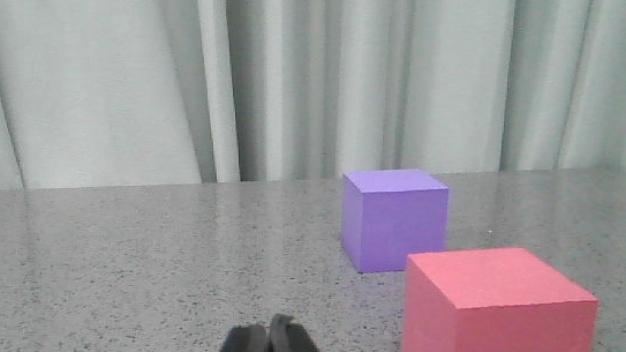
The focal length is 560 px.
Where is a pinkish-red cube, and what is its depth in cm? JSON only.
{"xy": [498, 328], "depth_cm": 23.0}
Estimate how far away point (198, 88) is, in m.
0.644
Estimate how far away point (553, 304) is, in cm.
22.9
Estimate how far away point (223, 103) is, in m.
0.634
